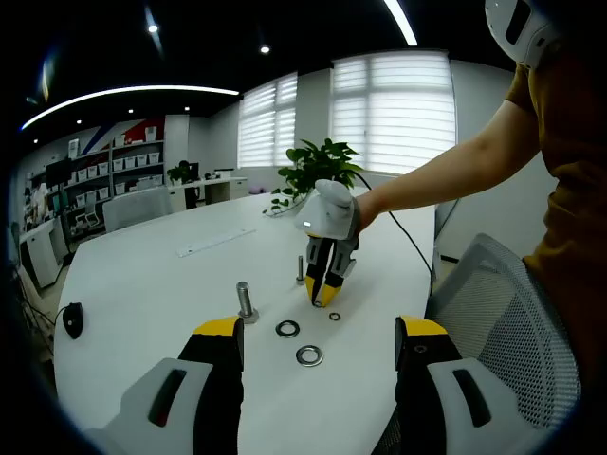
- Please report the distance between the lens and the small bolt @ (300, 271). [metres] Use a full sentence.
- The camera sees the small bolt @ (300, 271) at a depth of 0.390 m.
- What's the distance to point (256, 147) from the camera position in metres? Use a full sentence.
- The picture puts point (256, 147) at a depth of 3.751 m.
- I need to know which is nearer the camera, point (321, 185) or point (270, 250). Use a full sentence.
- In this photo, of point (321, 185) and point (270, 250), the one closer to the camera is point (321, 185).
- How far is point (264, 203) from me, looking through this camera in metres? Use a full sentence.
- Point (264, 203) appears at a camera distance of 1.160 m.
- Point (369, 217) further away than point (287, 131)?
- Nope
- Give an estimate of the distance between point (276, 117) and the small bolt @ (300, 271). [metres] Use a full sentence.
- The small bolt @ (300, 271) lies at a distance from point (276, 117) of about 3.715 m.
